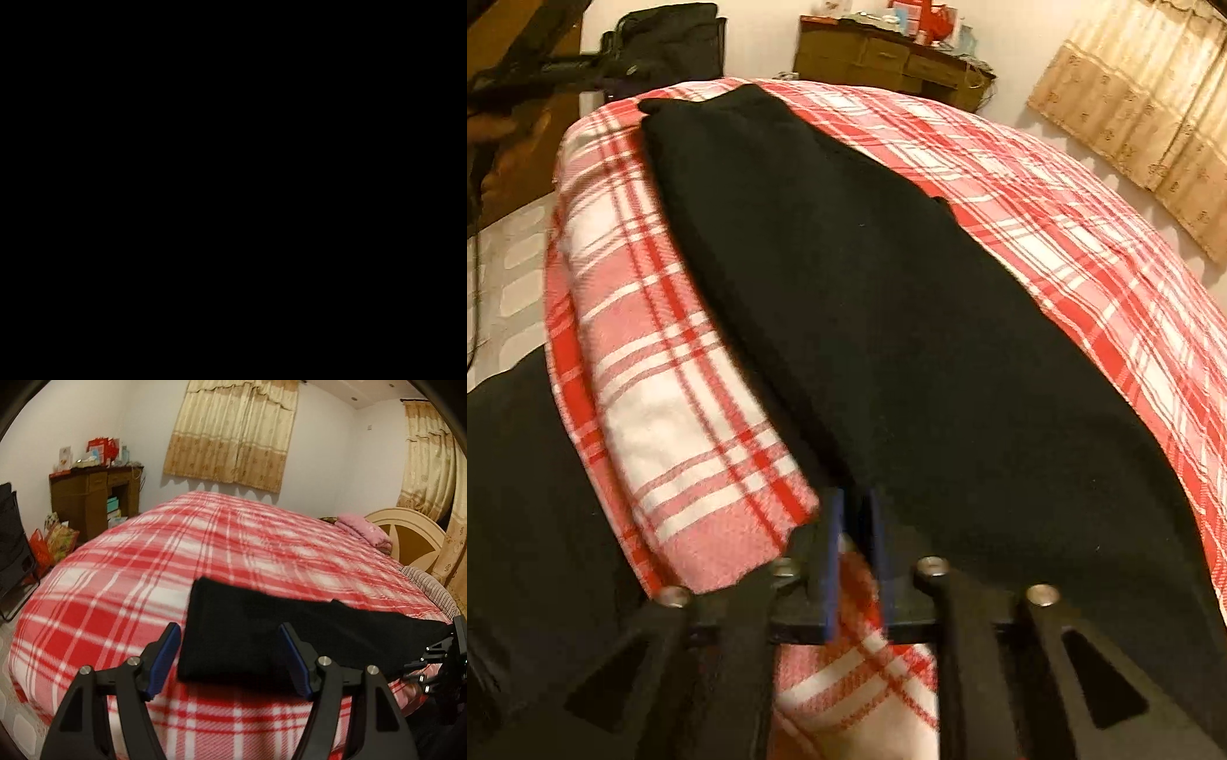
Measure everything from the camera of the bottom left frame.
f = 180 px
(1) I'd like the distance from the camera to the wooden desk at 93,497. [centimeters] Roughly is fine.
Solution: About 112 centimeters
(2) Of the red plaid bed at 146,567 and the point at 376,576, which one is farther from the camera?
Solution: The point at 376,576
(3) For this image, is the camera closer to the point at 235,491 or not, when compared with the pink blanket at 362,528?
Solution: No
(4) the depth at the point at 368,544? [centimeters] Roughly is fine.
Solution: About 115 centimeters
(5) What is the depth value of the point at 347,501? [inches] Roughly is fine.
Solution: About 77 inches
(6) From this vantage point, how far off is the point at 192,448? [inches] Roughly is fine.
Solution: About 69 inches
